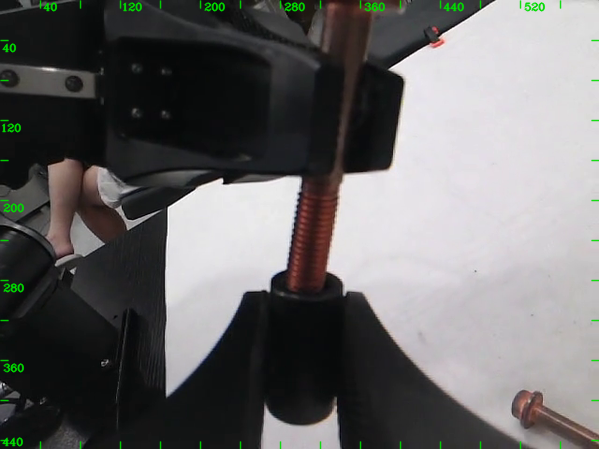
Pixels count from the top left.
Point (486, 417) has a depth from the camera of 25cm.
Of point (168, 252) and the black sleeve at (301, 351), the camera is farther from point (168, 252).
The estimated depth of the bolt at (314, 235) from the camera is 10cm.
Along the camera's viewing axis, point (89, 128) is 15cm out.
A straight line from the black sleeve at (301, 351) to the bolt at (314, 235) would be 3cm long.
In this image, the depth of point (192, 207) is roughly 64cm.
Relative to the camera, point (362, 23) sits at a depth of 9cm.
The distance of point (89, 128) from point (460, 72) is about 50cm.
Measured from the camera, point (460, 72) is 56cm away.
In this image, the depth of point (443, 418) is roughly 7cm.
